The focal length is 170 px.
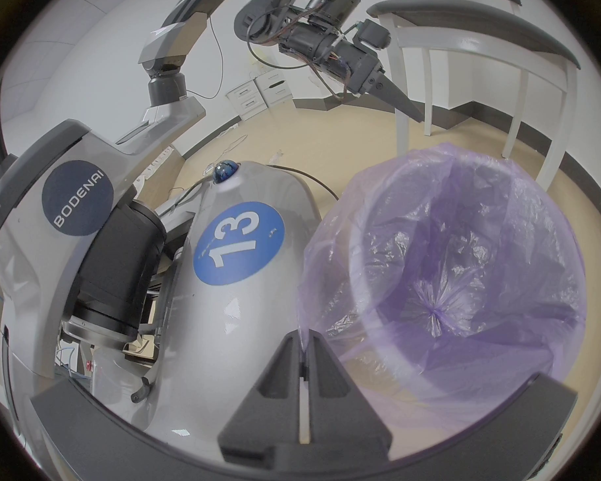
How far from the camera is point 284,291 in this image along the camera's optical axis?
4.58 inches

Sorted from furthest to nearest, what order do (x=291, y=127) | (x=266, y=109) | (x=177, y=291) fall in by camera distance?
(x=266, y=109)
(x=291, y=127)
(x=177, y=291)

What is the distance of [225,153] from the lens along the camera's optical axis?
1.297 m

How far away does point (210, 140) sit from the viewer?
2084mm

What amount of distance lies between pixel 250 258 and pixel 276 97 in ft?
8.524

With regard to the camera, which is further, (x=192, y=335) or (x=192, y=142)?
(x=192, y=142)

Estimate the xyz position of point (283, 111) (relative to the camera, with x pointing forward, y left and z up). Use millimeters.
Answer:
(1447, 166, 1279)

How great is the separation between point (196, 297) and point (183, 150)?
2.857 m

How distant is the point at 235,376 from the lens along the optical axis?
0.285ft

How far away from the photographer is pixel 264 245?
0.459 ft

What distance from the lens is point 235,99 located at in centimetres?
178.0

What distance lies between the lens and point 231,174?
0.225 meters

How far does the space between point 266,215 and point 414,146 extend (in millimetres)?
660

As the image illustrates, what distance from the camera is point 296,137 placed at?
2.963 feet

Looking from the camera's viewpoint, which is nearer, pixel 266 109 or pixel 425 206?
pixel 425 206

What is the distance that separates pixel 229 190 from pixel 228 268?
12.0 cm

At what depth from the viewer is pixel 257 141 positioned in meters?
1.132

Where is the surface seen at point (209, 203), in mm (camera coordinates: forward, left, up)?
(207, 120, 50)

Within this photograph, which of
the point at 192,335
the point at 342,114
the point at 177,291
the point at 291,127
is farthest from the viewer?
the point at 291,127

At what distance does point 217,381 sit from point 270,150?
3.433 ft

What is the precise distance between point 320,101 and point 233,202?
1255 millimetres

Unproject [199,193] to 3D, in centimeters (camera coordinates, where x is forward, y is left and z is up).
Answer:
(28.1, 18.7, 8.8)
